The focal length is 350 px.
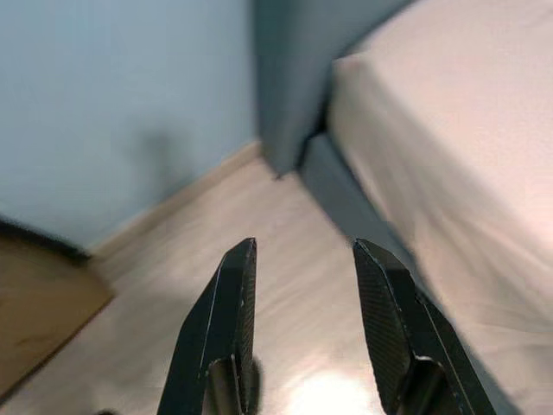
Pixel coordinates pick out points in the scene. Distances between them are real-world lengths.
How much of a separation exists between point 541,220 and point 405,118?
0.182 metres

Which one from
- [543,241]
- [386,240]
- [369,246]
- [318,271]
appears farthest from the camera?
[318,271]

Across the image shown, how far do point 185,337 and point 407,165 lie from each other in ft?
1.397

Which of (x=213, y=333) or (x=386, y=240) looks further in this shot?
(x=386, y=240)

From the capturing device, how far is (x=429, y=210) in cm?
45.2

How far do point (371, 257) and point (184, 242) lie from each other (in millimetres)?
754

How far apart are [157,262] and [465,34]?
72.0 cm

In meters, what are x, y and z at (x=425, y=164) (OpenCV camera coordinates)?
(0.184, -0.046, 0.426)

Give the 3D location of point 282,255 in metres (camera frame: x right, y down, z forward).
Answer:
(0.018, 0.118, 0.782)

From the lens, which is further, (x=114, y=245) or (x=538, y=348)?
(x=114, y=245)

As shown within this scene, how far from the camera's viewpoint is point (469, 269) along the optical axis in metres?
0.444

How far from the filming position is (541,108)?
418 mm

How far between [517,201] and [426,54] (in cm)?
21.8

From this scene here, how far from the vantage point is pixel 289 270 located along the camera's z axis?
769mm

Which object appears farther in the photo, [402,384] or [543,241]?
[543,241]

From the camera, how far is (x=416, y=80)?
0.440 meters

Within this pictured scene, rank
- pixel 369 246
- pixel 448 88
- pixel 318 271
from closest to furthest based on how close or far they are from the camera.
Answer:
pixel 369 246, pixel 448 88, pixel 318 271

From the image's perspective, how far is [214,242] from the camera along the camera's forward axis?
2.622 feet

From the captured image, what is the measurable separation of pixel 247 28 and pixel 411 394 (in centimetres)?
52.1

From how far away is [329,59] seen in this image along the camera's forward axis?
0.467 meters

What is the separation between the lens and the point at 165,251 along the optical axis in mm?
806

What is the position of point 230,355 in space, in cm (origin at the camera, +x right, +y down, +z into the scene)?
(-0.8, 2.9, 6.6)

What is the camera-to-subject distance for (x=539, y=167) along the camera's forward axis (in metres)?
0.388
